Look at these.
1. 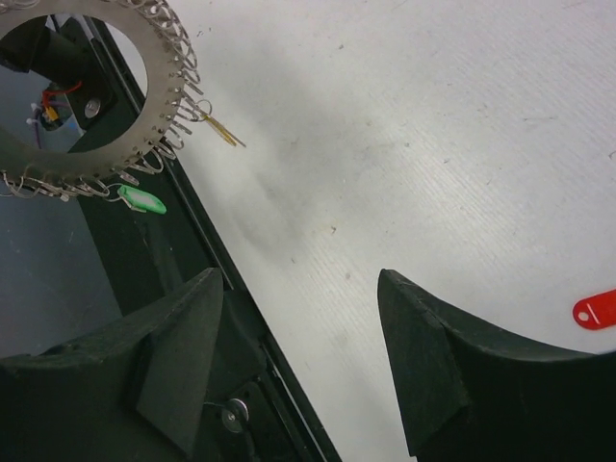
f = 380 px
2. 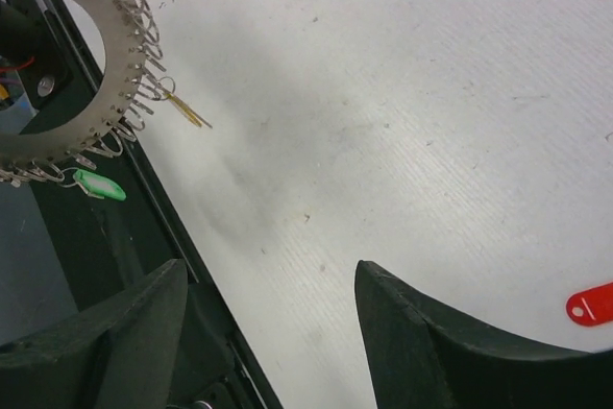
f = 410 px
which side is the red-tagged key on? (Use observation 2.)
Right.
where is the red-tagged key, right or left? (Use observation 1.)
Right.
